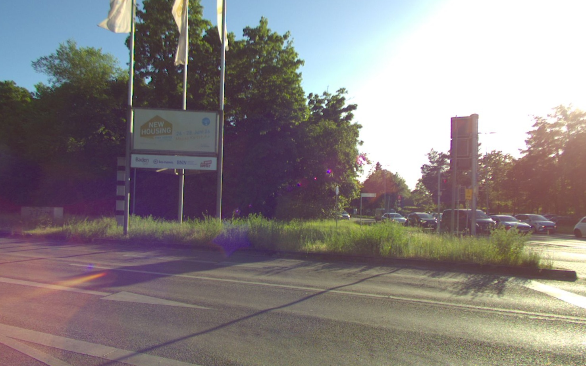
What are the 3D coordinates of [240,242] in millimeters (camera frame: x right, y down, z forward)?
(-1507, 1640, 11208)

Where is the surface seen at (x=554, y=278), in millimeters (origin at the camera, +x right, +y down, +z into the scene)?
(5173, 1867, 8295)

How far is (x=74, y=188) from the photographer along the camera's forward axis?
119ft

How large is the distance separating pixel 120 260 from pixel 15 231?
9.52 meters

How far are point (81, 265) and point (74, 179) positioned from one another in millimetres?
30936

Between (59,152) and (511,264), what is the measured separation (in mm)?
36571

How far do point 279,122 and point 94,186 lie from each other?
58.6ft

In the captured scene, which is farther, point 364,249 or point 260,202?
point 260,202

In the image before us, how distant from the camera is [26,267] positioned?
839cm

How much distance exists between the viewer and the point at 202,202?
31.9 m

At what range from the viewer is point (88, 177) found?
3376 centimetres

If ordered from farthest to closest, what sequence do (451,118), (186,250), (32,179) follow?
(32,179), (451,118), (186,250)

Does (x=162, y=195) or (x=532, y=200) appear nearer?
(x=162, y=195)

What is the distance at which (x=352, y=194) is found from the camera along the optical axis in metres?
34.6

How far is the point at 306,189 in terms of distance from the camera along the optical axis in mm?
32200

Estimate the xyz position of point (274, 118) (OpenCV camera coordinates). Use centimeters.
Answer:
(-162, -542, 3453)

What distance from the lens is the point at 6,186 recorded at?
38.0 metres

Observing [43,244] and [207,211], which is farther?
[207,211]

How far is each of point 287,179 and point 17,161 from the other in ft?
96.4

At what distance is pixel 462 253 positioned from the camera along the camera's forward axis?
30.9 feet

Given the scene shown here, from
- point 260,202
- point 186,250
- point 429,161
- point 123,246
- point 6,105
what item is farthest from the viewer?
point 429,161

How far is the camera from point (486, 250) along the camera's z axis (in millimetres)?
9628

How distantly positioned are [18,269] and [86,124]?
37.5 m
